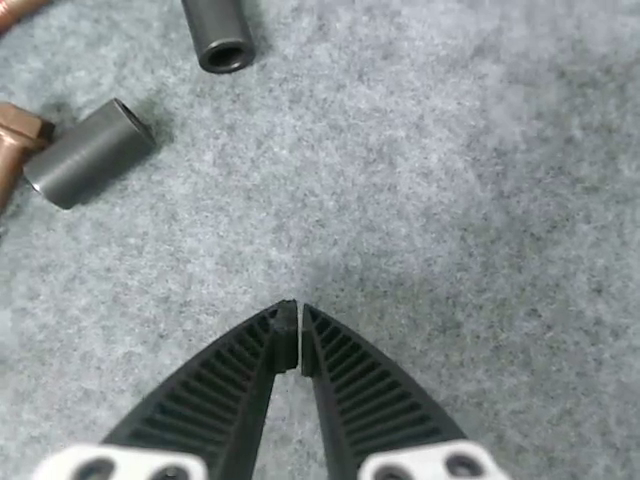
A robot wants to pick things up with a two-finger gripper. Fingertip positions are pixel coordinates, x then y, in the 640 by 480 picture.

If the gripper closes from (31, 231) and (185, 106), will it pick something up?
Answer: Yes

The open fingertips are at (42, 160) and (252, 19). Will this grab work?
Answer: No

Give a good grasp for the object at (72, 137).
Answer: [[0, 234], [203, 85]]

